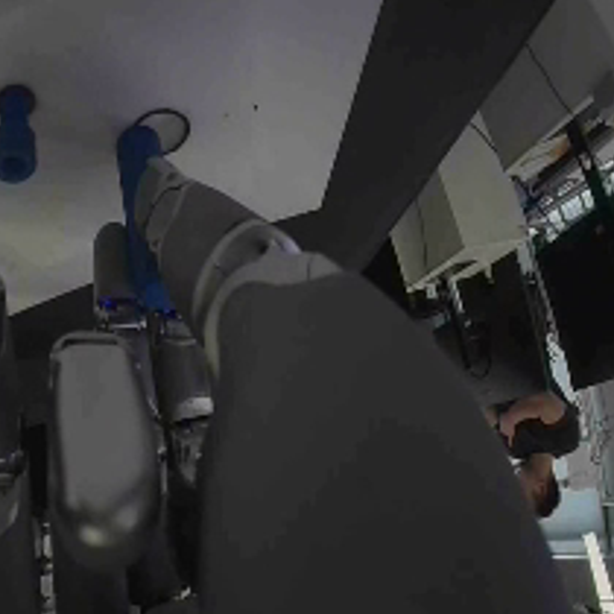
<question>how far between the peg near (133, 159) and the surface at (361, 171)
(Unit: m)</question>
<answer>around 0.151 m</answer>
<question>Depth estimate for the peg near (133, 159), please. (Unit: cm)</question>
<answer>around 11.7 cm</answer>
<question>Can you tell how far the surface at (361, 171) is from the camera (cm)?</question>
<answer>around 23.6 cm</answer>
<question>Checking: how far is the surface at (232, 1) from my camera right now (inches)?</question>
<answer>around 4.0 in</answer>
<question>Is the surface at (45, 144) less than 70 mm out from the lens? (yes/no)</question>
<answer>no</answer>
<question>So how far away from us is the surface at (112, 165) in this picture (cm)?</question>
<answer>around 13.5 cm</answer>
